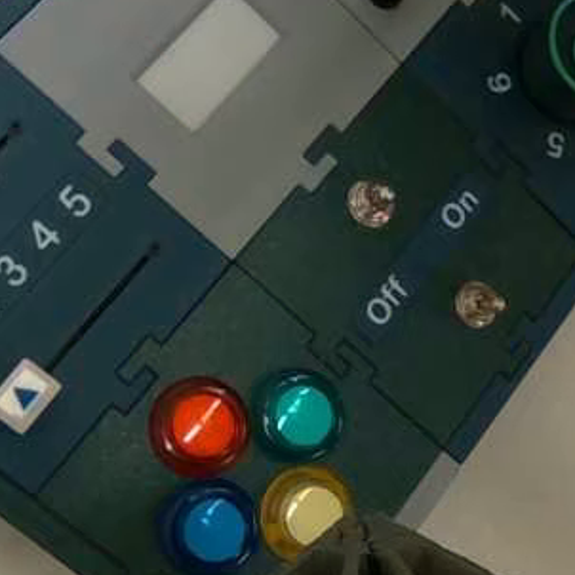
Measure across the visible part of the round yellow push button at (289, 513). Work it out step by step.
Real size ≈ 3.2 cm
Edges: (263, 537), (334, 474)
Size in pixels = √((334 − 263)² + (537 − 474)²) = 95 px
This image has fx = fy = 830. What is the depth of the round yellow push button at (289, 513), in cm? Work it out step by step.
Distance = focal length × real size / size in pixels = 830 × 3.2 / 95 = 28.0 cm
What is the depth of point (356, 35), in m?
0.29
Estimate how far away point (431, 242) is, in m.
0.30
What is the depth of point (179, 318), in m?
0.27
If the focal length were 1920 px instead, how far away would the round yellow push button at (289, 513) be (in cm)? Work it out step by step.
Distance = focal length × real size / size in pixels = 1920 × 3.2 / 95 = 64.7 cm
